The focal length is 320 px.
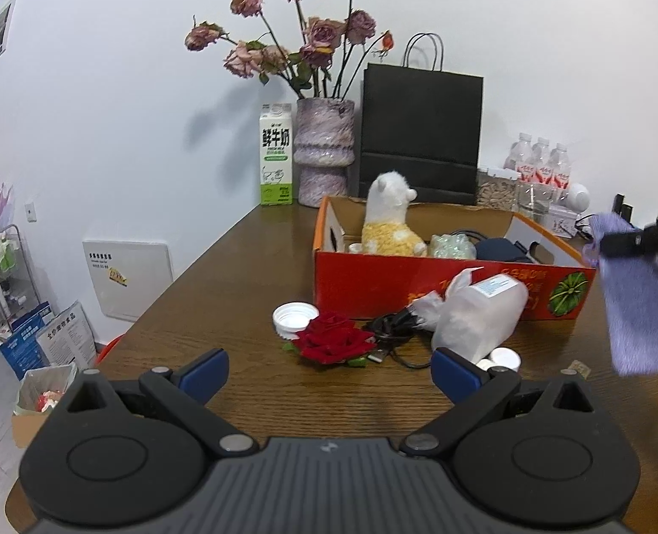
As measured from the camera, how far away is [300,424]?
0.198 meters

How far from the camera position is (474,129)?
573 mm

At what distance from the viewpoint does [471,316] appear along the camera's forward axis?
224 mm

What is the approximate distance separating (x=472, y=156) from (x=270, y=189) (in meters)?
0.453

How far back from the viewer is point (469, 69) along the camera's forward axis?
2.015ft

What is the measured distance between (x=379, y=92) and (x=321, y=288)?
0.494 m

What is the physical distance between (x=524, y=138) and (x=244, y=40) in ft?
2.440

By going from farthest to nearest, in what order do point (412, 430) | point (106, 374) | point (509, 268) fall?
point (509, 268), point (106, 374), point (412, 430)

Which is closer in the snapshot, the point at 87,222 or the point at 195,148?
the point at 195,148

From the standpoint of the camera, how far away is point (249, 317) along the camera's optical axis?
31.3 cm

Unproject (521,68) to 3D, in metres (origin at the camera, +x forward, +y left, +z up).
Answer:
(0.584, -0.490, 0.512)

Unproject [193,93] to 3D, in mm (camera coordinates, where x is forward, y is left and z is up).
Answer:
(711, 367, 469)

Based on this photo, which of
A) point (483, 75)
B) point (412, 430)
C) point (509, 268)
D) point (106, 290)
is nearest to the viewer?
point (412, 430)

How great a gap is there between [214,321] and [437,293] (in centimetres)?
21.4

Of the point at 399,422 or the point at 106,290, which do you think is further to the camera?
the point at 106,290

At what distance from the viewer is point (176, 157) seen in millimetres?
791

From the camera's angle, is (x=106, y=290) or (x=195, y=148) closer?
(x=195, y=148)

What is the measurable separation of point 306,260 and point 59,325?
1.219m

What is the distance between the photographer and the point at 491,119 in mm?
661

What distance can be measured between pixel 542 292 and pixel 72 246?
1.432 meters

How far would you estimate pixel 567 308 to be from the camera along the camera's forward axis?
297mm

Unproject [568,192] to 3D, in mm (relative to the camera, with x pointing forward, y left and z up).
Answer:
(655, -640, 203)

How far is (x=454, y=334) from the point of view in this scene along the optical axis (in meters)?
0.237
